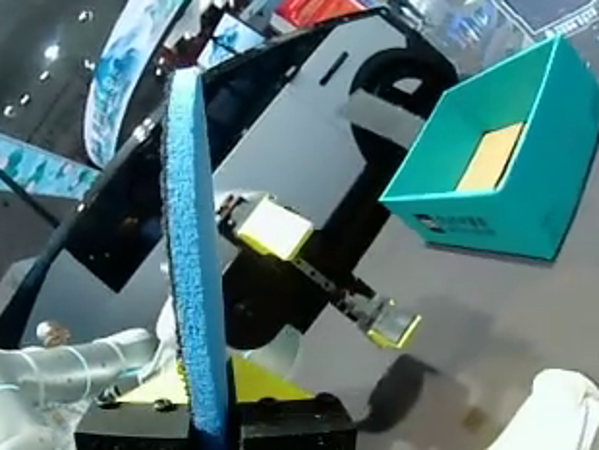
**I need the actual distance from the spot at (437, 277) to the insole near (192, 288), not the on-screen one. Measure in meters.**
Somewhere around 0.690 m.

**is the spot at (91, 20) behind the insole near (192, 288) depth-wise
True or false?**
true

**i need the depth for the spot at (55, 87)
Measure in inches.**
It's 243.2 in away.

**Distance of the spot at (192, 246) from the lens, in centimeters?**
I'd say 8.0 cm.

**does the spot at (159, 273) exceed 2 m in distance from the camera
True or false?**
true

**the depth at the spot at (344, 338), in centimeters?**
About 85.5 cm from the camera.

